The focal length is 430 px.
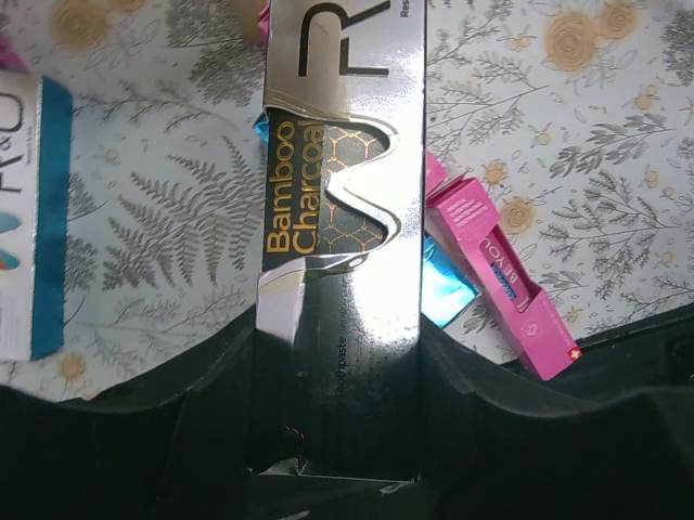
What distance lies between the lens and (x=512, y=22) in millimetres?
323

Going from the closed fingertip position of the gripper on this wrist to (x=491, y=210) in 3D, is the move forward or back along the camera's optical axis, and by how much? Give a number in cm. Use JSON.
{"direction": "forward", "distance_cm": 15.2}

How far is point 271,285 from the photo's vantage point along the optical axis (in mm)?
115

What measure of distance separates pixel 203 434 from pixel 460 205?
25.8 cm

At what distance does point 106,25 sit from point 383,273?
0.31 metres

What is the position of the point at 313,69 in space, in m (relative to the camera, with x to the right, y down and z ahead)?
(-0.007, -0.055, 0.119)

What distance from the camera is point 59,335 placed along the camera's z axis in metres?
0.31

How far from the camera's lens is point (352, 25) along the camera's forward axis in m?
0.12

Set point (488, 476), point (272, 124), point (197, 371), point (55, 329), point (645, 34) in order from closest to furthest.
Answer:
point (488, 476), point (197, 371), point (272, 124), point (55, 329), point (645, 34)

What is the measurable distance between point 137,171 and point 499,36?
0.956 feet

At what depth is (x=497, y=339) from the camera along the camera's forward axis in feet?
1.14

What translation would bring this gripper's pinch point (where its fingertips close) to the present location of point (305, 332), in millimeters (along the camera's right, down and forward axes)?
(-7, 0, -38)

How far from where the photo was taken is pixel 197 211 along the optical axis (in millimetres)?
316

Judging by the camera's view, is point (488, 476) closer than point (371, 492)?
Yes

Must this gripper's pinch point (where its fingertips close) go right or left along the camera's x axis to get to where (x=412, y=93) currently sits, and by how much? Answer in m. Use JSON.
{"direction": "right", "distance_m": 0.022}

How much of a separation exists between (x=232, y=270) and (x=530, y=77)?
0.901 feet

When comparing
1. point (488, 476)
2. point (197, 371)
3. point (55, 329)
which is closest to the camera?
point (488, 476)

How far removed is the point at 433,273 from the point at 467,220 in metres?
0.05

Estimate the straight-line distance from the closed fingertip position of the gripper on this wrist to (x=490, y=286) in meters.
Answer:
0.19

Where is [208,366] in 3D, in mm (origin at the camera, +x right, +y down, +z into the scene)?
(-27, 22, 89)

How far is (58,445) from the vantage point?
0.140 feet

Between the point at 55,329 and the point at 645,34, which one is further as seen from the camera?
the point at 645,34

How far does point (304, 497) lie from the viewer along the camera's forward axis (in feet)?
1.13

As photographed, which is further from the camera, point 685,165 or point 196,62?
point 685,165

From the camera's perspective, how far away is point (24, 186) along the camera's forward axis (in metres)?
0.27

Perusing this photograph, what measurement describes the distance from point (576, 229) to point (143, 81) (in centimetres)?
35.2

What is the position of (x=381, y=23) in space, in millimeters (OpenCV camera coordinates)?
(12, -68, 120)
